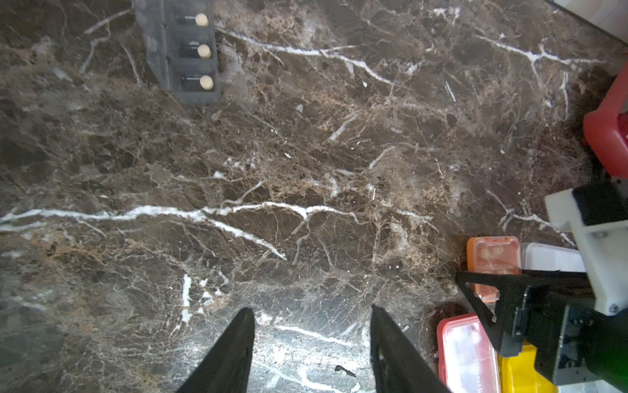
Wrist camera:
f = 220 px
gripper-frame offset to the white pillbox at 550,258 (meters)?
In the end effector's own frame, reaching the white pillbox at 550,258 takes a move of 0.297 m right, 0.099 m down and 0.148 m forward.
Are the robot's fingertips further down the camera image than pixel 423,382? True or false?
False.
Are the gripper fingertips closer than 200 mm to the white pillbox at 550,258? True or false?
False
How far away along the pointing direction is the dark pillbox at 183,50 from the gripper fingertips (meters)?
I'd say 0.185 m.
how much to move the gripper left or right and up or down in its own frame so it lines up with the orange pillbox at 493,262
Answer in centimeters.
Move the gripper 21.1 cm right and 9.0 cm down.
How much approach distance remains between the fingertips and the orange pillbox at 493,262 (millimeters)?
132 mm more.
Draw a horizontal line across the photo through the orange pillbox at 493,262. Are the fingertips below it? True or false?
True.
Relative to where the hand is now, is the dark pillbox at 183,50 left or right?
Easy: left.
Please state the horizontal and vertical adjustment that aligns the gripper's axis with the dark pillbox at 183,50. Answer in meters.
The sideways and vertical offset from the gripper's axis to the dark pillbox at 183,50 is 0.122 m left and 0.110 m up.
